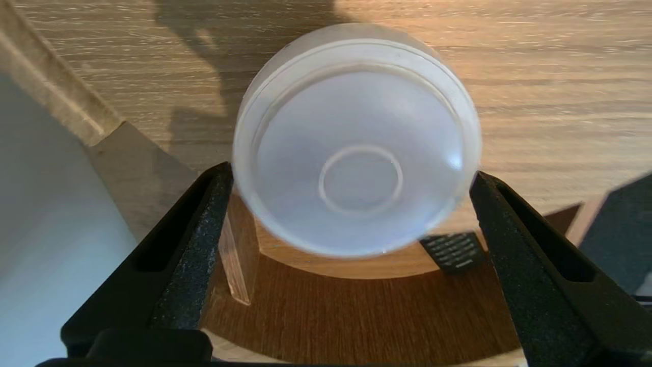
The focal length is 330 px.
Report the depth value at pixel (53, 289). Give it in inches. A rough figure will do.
Approximately 26 in.
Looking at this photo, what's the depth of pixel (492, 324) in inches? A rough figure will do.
Approximately 12 in.
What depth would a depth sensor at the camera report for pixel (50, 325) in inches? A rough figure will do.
Approximately 25 in.
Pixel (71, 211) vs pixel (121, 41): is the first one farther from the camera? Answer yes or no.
Yes.
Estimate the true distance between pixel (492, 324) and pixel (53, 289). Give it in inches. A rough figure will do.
Approximately 32 in.
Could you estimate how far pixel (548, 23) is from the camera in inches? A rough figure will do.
Approximately 6 in.
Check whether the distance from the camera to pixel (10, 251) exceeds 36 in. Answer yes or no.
No.
